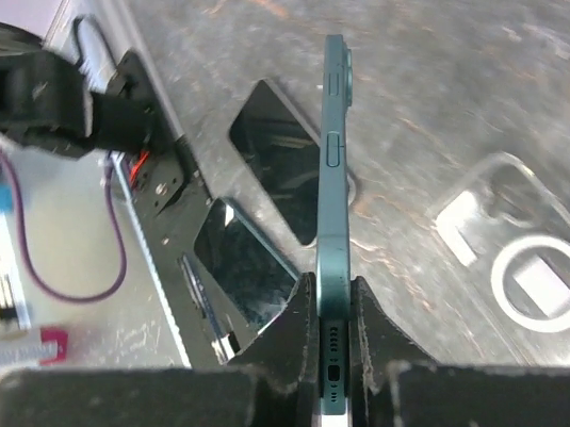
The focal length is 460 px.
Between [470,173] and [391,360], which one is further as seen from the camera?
[470,173]

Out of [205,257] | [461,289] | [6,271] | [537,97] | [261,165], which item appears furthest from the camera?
[6,271]

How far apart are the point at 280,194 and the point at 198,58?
0.195 meters

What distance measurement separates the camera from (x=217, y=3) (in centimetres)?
47.3

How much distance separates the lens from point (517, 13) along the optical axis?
269mm

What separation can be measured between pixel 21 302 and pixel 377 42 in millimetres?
712

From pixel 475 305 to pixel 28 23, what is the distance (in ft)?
2.451

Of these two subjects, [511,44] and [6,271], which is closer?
[511,44]

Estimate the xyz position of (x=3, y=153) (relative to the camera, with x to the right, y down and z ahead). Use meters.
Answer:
(-0.479, -0.101, 0.859)

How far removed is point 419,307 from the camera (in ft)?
1.003

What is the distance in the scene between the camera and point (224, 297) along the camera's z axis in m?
0.444

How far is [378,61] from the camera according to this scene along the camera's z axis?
33.8cm

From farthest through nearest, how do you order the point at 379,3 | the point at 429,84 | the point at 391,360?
1. the point at 379,3
2. the point at 429,84
3. the point at 391,360

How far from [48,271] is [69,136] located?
340mm

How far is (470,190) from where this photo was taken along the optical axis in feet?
0.934

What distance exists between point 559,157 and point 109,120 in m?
0.412

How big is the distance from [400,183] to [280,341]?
24.9 centimetres

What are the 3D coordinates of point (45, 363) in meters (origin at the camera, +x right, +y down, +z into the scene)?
(-0.318, 0.203, 0.650)

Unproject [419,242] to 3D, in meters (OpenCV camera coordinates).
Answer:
(0.093, 0.020, 0.308)

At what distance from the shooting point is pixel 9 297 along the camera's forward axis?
2.695ft

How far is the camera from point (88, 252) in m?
0.632

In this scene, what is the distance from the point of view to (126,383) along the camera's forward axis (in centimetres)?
3.5

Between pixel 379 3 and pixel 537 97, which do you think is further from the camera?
pixel 379 3
